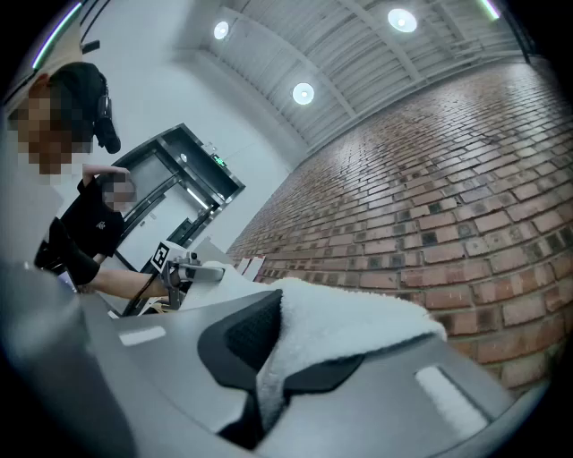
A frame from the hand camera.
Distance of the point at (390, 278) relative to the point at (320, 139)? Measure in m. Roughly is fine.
5.1
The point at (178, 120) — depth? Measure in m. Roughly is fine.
2.1
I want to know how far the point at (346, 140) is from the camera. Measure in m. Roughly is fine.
2.1
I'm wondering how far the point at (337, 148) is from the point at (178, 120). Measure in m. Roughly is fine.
3.5
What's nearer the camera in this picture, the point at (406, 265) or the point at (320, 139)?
point at (406, 265)
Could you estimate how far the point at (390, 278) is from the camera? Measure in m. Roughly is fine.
0.3
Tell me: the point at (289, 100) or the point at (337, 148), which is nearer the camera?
point at (337, 148)
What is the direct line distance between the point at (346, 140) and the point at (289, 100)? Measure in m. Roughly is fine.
3.2
